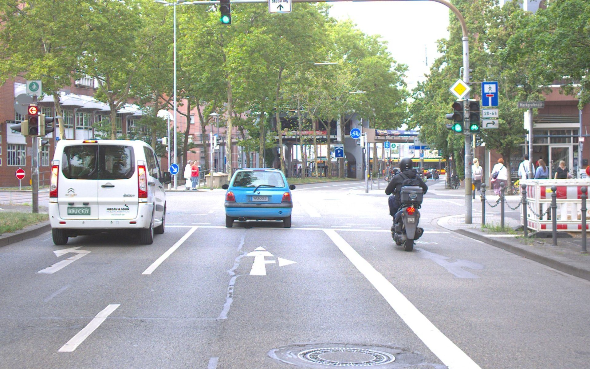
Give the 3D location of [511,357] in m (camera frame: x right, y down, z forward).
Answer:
(1.77, 1.42, 8.50)

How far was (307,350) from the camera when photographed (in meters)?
8.74

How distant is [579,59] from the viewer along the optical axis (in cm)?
2603

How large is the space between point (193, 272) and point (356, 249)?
4.99 metres

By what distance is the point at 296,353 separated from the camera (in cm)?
859

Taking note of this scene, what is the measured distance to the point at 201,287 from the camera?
13.1 m

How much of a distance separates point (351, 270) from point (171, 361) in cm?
721

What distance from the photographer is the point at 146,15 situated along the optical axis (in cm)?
7226

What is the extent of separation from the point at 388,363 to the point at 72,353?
2.56 meters

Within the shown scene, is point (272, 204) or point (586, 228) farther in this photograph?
point (272, 204)

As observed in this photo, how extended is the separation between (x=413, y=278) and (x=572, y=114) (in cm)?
4947

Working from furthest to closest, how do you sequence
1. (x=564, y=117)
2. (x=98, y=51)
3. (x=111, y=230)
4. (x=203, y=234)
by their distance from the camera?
1. (x=98, y=51)
2. (x=564, y=117)
3. (x=203, y=234)
4. (x=111, y=230)

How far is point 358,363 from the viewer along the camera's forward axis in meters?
8.28

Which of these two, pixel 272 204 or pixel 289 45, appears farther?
pixel 289 45

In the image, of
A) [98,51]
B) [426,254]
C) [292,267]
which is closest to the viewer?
[292,267]

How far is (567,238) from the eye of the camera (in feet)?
60.2

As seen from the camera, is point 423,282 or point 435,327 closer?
point 435,327

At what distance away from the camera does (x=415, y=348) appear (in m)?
8.92

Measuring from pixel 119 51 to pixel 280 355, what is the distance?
64926 mm

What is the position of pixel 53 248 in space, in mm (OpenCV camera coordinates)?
(-4183, 1180, 18370)

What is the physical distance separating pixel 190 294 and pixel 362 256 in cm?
564

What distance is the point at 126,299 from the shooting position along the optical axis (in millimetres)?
11792

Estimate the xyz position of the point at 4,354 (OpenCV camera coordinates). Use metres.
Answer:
(-2.32, 1.39, 8.46)
